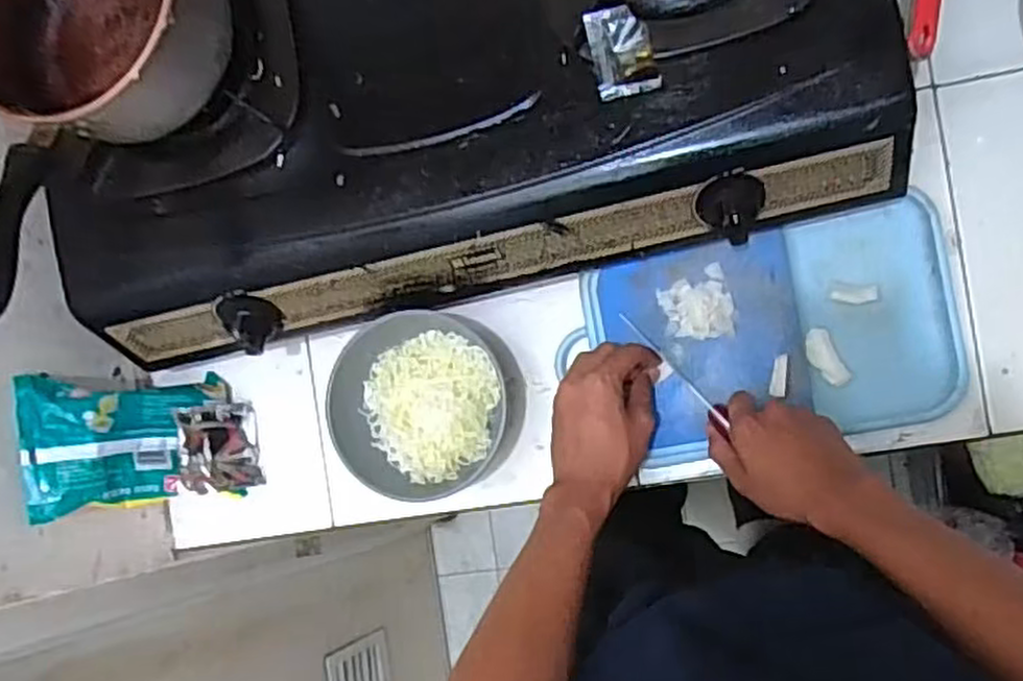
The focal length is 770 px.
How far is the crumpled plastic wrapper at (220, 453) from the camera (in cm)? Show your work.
Endpoints: (228, 401), (228, 493)
True size ~ 8.7 cm
Size in the image = 493 - 401 = 92 px
Distance = focal length * true size / size in the image = 770 * 8.7 / 92 = 72.8 cm
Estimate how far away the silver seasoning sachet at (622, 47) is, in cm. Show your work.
Endpoints: (611, 6), (632, 96)
True size ~ 6.6 cm
Size in the image = sqrt((632 - 611)**2 + (96 - 6)**2) = 92 px
Distance = focal length * true size / size in the image = 770 * 6.6 / 92 = 55.2 cm
